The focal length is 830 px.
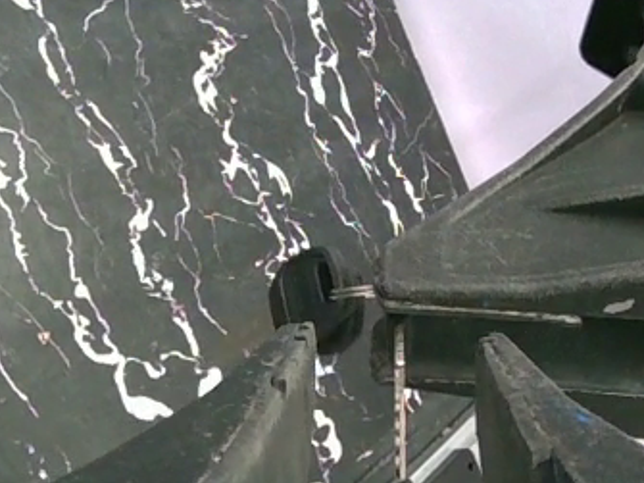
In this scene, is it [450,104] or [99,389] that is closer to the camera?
[99,389]

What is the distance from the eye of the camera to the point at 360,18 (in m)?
0.68

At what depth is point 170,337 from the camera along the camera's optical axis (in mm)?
477

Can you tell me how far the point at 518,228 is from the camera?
161 millimetres

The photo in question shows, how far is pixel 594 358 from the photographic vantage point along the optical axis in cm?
17.5

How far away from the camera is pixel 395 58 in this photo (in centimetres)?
69.9

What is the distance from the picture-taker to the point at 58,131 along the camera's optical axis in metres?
0.46

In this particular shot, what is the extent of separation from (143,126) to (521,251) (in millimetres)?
376

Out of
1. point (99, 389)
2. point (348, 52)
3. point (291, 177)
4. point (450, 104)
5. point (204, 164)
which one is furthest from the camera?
point (450, 104)

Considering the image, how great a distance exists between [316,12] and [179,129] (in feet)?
0.59

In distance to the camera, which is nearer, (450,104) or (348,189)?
(348,189)

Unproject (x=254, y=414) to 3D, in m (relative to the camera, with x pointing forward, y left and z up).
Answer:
(0.101, 0.008, -0.021)

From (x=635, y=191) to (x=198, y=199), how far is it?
0.38 metres

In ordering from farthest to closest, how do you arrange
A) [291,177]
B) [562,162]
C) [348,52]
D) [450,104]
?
[450,104] → [348,52] → [291,177] → [562,162]

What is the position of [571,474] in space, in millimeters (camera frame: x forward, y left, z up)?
(80, -25, -23)

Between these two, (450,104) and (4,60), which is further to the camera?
(450,104)

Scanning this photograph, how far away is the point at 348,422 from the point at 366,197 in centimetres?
17.1

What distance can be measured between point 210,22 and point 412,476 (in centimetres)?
34.4

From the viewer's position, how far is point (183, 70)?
53.3 cm

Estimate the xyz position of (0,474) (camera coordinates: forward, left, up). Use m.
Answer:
(0.396, 0.146, -0.107)

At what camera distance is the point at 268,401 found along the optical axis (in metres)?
0.11

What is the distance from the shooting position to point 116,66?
49.7 cm

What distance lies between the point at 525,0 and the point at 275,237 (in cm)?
30.4
